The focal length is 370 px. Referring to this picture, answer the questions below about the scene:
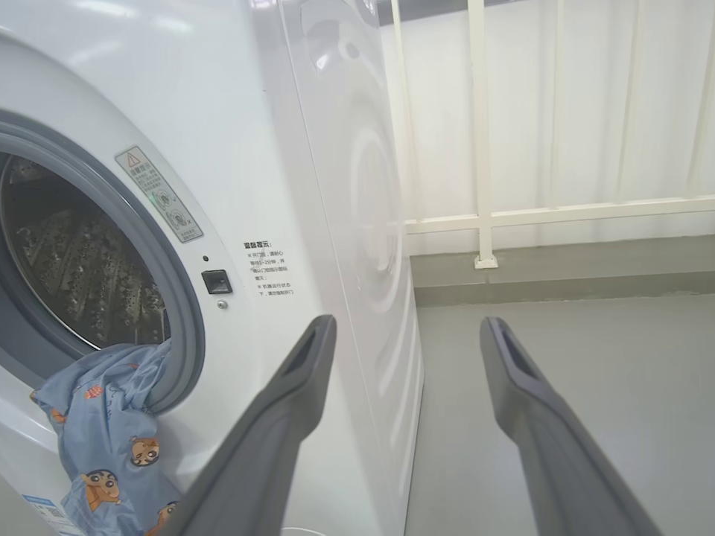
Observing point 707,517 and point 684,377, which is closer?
point 707,517

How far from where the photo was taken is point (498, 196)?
99.1cm

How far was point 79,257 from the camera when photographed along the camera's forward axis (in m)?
0.600

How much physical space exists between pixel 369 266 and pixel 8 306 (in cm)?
44.2

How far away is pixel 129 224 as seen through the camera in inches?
12.49

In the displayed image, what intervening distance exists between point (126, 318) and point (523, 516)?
0.690 metres

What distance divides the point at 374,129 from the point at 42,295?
0.489 meters

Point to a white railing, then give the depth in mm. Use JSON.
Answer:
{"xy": [591, 211], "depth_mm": 914}

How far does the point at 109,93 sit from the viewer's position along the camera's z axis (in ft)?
0.839

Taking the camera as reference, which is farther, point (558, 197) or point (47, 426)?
point (558, 197)

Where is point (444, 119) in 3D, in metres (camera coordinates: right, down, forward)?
(0.227, -0.387, 0.923)

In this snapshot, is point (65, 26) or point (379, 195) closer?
point (65, 26)

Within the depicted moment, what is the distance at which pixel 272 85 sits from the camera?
0.238 m

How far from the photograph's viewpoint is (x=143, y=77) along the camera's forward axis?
0.804 feet

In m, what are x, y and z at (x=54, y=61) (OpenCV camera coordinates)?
(-0.208, -0.142, 0.260)

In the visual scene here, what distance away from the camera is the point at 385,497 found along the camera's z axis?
427mm

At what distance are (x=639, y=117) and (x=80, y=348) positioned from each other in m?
1.206

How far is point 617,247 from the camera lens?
1006 millimetres
